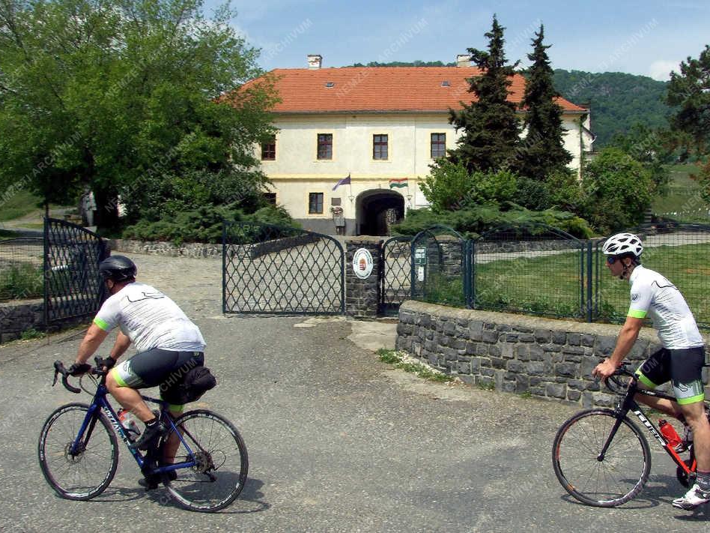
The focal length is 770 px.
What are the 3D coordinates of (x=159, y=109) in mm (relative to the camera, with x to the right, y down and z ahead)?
(-7817, -6249, 30898)

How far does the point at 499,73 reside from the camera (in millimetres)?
33528

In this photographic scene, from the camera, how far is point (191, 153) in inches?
1262

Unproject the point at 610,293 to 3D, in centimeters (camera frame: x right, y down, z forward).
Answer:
(282, 30, 848)

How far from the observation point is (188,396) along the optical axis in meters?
5.19

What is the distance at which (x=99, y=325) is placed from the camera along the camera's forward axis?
514 cm

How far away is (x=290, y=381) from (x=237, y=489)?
4197 millimetres

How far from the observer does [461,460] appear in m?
6.38

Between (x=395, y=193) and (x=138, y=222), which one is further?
(x=395, y=193)

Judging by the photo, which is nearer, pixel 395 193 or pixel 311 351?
pixel 311 351

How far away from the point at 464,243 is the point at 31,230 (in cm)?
3829

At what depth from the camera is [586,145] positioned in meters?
49.1

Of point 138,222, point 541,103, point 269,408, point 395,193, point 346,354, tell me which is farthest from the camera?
point 395,193

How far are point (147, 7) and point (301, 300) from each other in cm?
2370

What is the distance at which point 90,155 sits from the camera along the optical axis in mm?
31680

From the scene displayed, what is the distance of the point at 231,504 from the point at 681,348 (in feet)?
10.5

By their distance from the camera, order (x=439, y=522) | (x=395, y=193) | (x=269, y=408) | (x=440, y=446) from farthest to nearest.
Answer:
(x=395, y=193) → (x=269, y=408) → (x=440, y=446) → (x=439, y=522)

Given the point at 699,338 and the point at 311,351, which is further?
the point at 311,351

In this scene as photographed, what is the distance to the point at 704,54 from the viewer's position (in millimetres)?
48827

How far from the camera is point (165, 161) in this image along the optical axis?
31.9 meters

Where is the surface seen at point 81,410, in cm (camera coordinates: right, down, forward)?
(-195, 102, 552)

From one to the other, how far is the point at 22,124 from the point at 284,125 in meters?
19.3

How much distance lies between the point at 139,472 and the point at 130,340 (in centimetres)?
130
